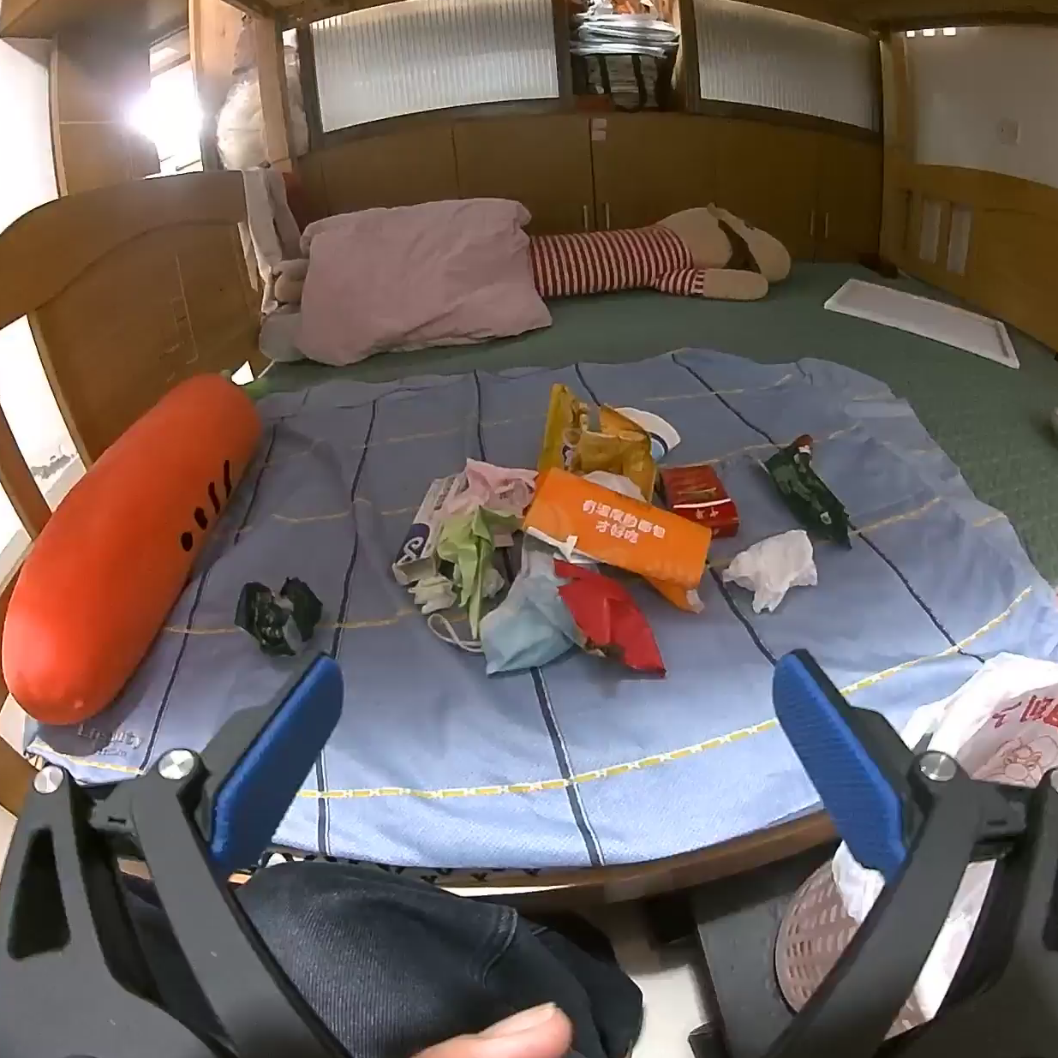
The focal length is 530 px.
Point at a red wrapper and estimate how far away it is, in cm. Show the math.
Location: (616, 621)
Endpoints: (575, 564), (641, 672)
Apparent size = sqrt((641 - 575)**2 + (672 - 564)**2) = 127 px
Real size ~ 8.7 cm
Distance from the camera = focal length * real size / apparent size = 530 * 8.7 / 127 = 36.3 cm
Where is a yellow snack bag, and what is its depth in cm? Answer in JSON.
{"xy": [594, 441], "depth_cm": 46.0}
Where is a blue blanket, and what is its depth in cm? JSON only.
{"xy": [423, 728], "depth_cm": 32.6}
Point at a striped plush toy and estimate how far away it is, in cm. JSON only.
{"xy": [654, 261], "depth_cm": 111.8}
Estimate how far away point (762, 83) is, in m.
1.158
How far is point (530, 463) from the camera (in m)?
0.582
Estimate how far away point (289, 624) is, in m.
0.361
